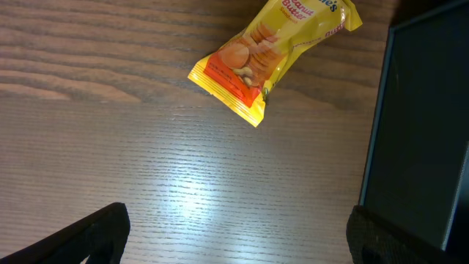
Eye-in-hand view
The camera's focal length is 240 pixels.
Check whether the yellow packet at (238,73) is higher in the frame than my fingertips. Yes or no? Yes.
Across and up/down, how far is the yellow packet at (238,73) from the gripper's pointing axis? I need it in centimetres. Right: 0.2 cm, up: 3.6 cm.
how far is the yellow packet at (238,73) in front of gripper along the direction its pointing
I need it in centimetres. 9.6 cm.
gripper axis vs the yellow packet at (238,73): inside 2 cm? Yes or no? No.
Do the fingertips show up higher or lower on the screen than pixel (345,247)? Higher.
